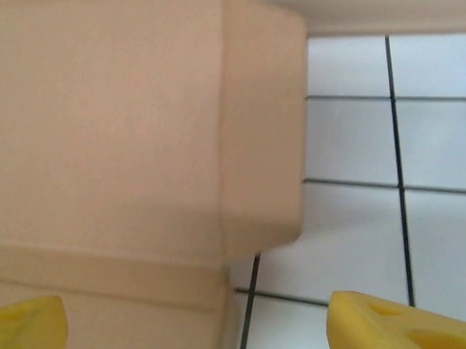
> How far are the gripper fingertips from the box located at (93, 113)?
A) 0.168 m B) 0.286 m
A
